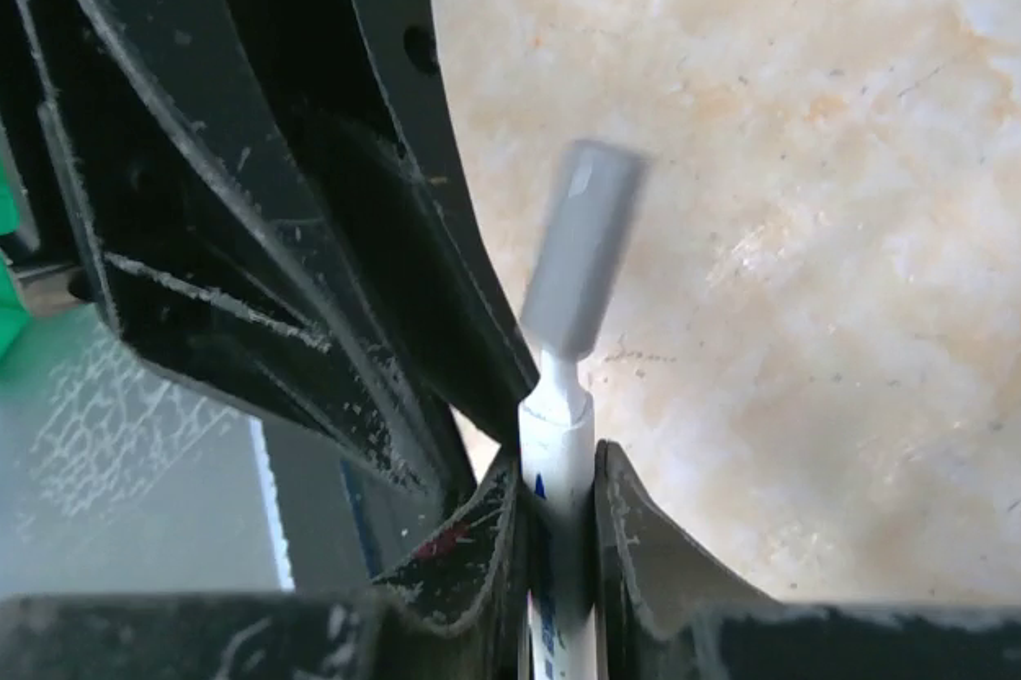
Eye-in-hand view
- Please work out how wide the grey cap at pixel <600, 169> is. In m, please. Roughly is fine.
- about 0.01 metres
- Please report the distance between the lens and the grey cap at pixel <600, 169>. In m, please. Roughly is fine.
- about 0.09 metres
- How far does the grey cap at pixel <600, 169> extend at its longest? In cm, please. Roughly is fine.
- about 3 centimetres
